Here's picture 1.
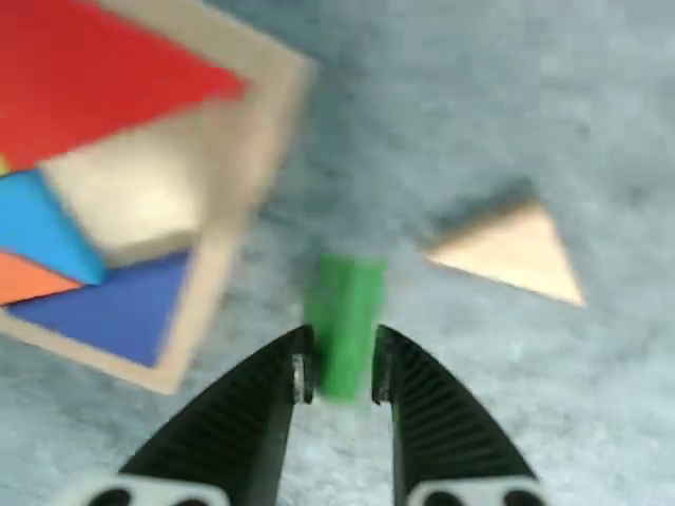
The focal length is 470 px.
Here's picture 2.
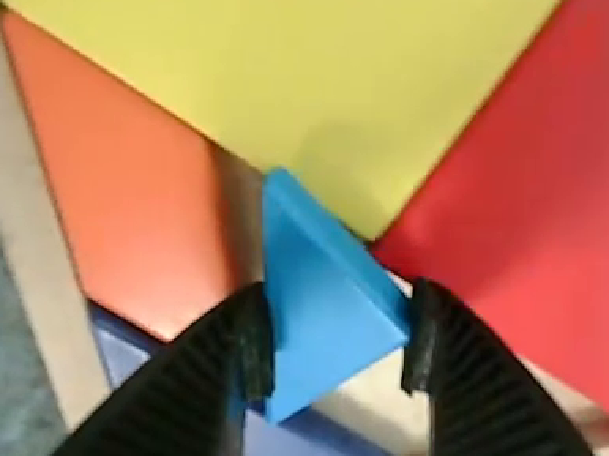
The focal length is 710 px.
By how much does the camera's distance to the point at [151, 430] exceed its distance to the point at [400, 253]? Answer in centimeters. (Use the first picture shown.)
4.8 cm
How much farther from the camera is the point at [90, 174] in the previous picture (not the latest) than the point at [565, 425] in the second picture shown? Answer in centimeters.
4.0 cm
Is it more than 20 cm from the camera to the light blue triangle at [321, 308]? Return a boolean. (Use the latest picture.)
False
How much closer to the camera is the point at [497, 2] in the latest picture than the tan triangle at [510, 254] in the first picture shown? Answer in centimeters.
2.1 cm
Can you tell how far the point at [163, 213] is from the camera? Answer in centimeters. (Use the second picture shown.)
12.2 cm
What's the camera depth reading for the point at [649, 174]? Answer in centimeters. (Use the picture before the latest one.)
12.2 cm
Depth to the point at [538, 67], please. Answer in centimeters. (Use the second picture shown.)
10.9 cm
